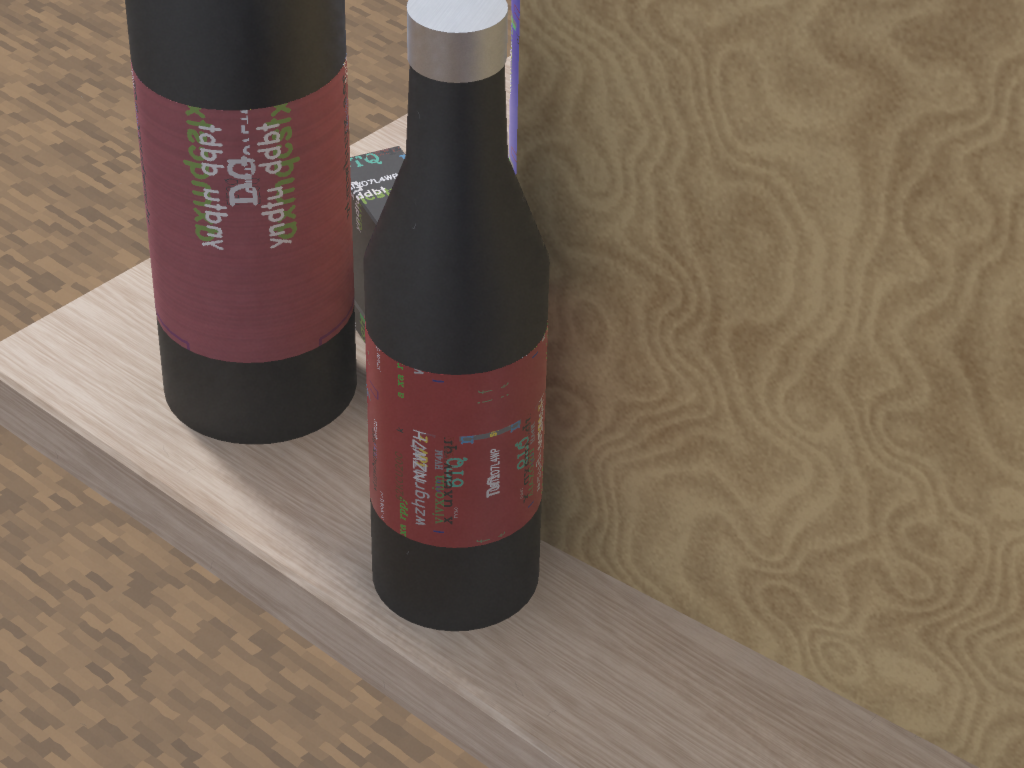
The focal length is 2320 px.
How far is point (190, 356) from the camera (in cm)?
86.7
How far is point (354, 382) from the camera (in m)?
0.907
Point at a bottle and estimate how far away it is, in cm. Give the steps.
Position in the image: (456, 340)
Edge pixels: (365, 315), (547, 315)
Span in pixels = 547 - 365 = 182 px
Actual span ≈ 5.8 cm
Distance from the camera = focal length · actual span / span in pixels = 2320 · 5.8 / 182 = 73.9 cm
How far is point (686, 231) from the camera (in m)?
0.723
